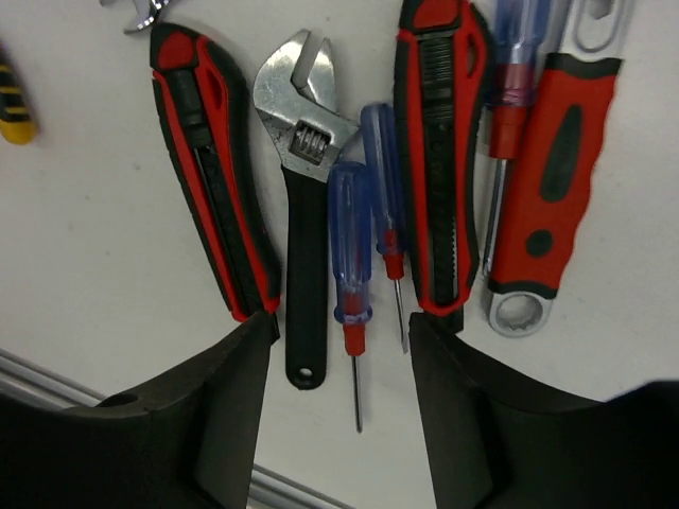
### A curtain drawn sideways across the camera's view hides the blue screwdriver at column 350, row 255 sooner than the red-handled wrench at column 545, row 180. Was it drawn from the left or right?
left

### When the red-handled wrench at column 545, row 180 and the blue screwdriver at column 350, row 255 are slid together sideways, which edge of the blue screwdriver at column 350, row 255 makes contact, left or right?
right

### If this picture were rotated 90 degrees counterclockwise, which of the red-handled wrench at column 545, row 180 or the black-handled adjustable wrench at column 306, row 264 would be further left?
the red-handled wrench

